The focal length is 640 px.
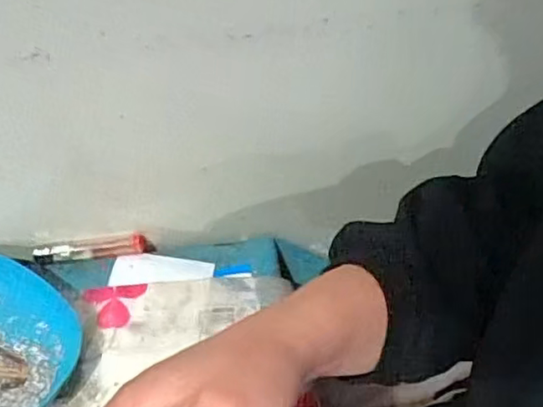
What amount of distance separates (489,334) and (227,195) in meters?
0.219

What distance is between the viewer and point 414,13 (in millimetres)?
371

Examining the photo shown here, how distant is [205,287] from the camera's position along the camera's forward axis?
0.477 metres

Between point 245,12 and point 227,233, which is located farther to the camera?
point 227,233

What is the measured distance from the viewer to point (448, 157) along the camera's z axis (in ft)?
1.578

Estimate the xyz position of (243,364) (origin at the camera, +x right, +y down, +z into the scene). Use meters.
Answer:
(-0.012, 0.070, 0.274)

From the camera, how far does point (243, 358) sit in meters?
0.277

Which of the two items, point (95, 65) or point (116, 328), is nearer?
point (95, 65)

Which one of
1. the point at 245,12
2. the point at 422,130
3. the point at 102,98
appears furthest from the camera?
the point at 422,130

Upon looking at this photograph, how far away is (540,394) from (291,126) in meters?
0.224

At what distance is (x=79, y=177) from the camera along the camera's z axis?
1.491ft

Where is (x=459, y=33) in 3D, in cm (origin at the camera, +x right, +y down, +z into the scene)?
(11.0, -9.9, 38.8)

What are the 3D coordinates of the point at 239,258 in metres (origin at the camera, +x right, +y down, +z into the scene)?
(-0.025, 0.044, 0.501)

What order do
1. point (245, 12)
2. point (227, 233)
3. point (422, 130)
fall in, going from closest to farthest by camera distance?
point (245, 12) < point (422, 130) < point (227, 233)

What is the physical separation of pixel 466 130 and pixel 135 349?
0.280 metres

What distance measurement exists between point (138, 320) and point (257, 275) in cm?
9.6

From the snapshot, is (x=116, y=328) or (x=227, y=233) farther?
(x=227, y=233)

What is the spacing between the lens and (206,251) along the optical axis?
1.643 feet

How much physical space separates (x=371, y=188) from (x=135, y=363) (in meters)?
0.218

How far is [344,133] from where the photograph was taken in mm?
438

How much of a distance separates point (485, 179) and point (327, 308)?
0.134 meters

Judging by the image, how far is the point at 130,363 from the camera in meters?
0.442

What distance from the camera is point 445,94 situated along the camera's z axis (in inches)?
16.78
